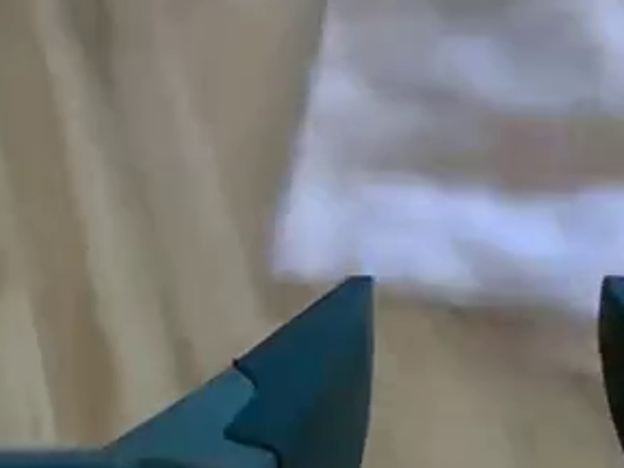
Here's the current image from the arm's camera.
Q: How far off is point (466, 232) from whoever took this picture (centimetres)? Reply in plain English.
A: Point (466, 232) appears at a camera distance of 17.2 centimetres.
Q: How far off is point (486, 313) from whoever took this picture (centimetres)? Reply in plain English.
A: Point (486, 313) appears at a camera distance of 17.1 centimetres.
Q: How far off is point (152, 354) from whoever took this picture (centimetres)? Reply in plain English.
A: Point (152, 354) appears at a camera distance of 23.2 centimetres.
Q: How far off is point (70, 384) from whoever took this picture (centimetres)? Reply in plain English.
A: Point (70, 384) appears at a camera distance of 24.9 centimetres.
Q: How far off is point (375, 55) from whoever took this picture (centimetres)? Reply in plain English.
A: Point (375, 55) appears at a camera distance of 19.6 centimetres.
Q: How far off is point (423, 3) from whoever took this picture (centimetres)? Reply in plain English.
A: Point (423, 3) appears at a camera distance of 18.9 centimetres.
